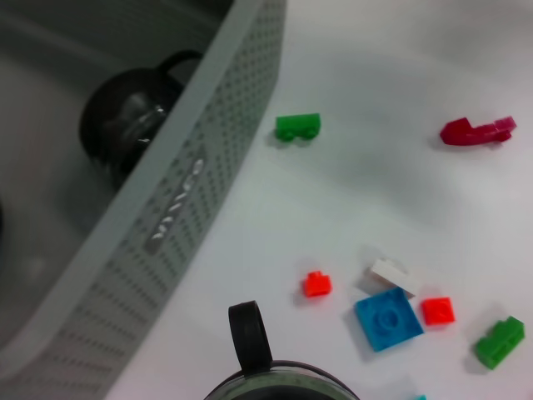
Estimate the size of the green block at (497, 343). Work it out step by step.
Physical size ≈ 3.4 cm
Edge pixels: (480, 361), (520, 321)
Size in the image = √((520 - 480)² + (361 - 321)²) = 57 px
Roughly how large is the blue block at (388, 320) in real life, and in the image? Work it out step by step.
Physical size ≈ 3.1 cm
Edge pixels: (377, 294), (398, 342)
Size in the image = √((398 - 377)² + (342 - 294)²) = 52 px
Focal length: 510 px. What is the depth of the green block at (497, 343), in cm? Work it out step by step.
Distance from the camera = focal length · physical size / size in the image = 510 · 3.4 / 57 = 30.4 cm
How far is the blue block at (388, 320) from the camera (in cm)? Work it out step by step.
Distance from the camera = focal length · physical size / size in the image = 510 · 3.1 / 52 = 30.4 cm
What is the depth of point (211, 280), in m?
0.33
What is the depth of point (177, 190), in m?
0.24
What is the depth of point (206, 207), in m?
0.30
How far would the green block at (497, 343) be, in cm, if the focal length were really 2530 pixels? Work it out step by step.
Distance from the camera = focal length · physical size / size in the image = 2530 · 3.4 / 57 = 150.9 cm
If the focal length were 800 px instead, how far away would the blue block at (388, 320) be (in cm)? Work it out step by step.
Distance from the camera = focal length · physical size / size in the image = 800 · 3.1 / 52 = 47.7 cm
